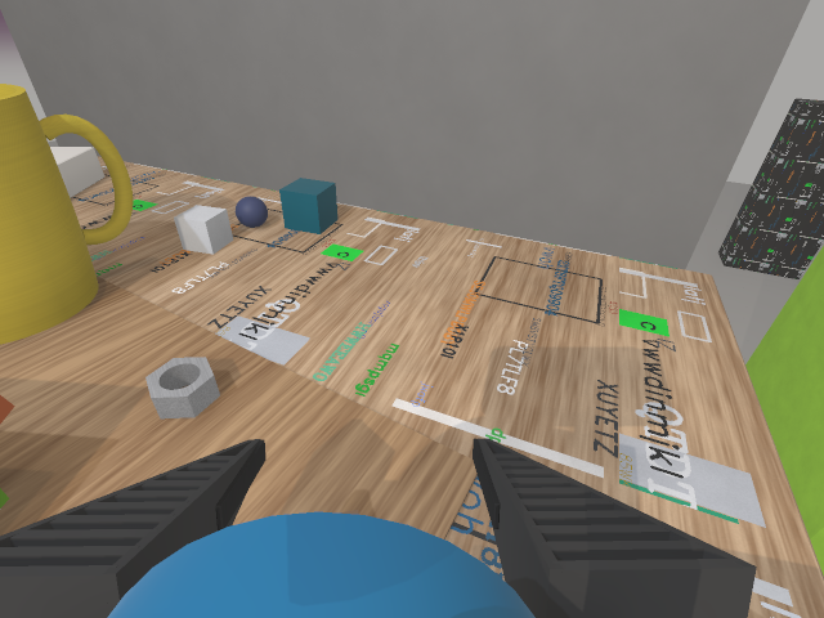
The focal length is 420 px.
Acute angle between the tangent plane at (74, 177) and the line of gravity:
0°
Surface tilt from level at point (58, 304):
84°
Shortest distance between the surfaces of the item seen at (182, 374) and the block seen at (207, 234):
0.14 metres
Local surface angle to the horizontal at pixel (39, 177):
88°
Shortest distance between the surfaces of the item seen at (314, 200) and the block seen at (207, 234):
0.04 metres
